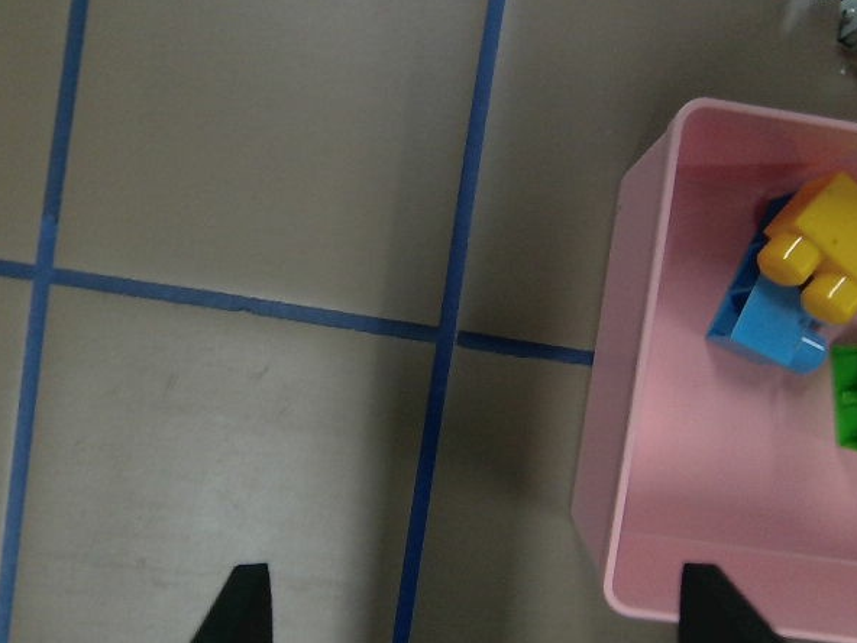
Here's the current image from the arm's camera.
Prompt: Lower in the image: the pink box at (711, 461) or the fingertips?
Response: the fingertips

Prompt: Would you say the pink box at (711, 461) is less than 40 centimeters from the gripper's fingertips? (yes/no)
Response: yes

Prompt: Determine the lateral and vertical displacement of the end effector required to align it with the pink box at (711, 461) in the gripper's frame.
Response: right: 15.9 centimeters; down: 4.9 centimeters

